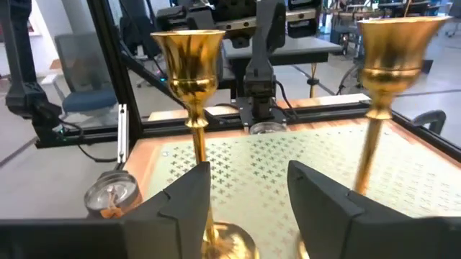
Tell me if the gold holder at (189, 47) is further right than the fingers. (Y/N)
N

